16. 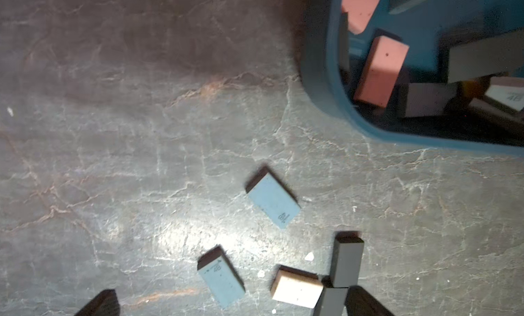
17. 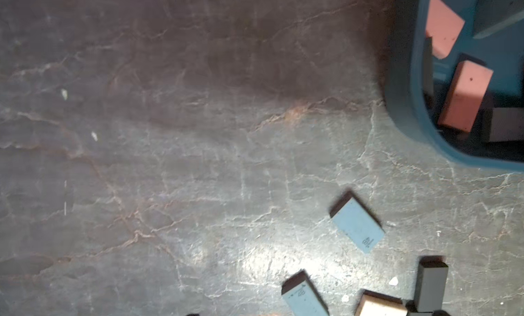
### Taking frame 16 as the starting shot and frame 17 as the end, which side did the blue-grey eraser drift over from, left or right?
Left.

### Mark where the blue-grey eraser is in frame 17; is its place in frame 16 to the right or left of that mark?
Left.

